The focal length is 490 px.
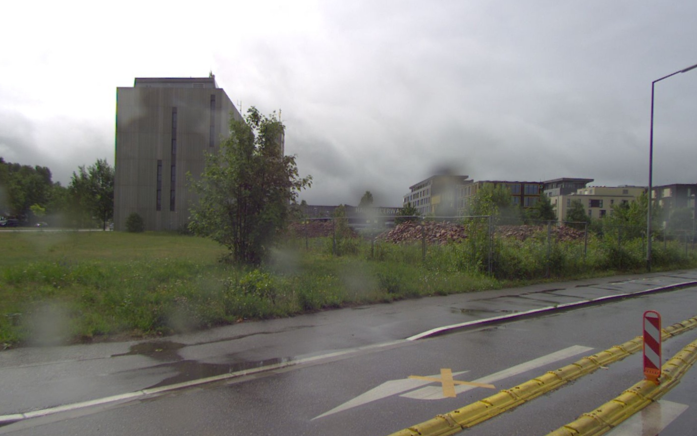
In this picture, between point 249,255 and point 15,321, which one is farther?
point 249,255

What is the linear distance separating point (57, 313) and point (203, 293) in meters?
2.30

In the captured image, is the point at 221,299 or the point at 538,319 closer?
the point at 221,299

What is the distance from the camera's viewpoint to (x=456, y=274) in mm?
14080

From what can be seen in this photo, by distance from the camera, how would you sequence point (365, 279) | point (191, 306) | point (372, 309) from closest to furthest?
point (191, 306) → point (372, 309) → point (365, 279)

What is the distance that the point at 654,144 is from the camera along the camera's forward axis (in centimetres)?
2362

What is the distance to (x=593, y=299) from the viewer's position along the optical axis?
39.6 feet

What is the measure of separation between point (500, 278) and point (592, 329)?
6.33 m

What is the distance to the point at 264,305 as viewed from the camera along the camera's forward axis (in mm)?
8227

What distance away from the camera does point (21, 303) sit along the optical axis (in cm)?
699

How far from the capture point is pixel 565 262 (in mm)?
18064

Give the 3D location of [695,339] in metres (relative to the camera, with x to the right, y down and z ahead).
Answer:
(5.18, 1.77, 7.92)

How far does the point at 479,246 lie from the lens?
52.1 feet

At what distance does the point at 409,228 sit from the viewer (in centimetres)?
4021

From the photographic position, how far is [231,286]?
875cm

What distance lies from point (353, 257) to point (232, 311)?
13.6 m

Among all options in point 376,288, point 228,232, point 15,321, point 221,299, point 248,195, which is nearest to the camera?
point 15,321

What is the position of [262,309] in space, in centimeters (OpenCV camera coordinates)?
(-146, 147, 810)

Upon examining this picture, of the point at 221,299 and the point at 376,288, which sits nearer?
the point at 221,299

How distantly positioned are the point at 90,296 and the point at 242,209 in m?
8.53

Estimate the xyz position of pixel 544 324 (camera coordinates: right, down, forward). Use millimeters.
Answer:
(3395, 1794, 8947)

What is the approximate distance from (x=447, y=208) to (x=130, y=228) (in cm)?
5015

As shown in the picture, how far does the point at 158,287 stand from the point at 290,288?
9.42 ft
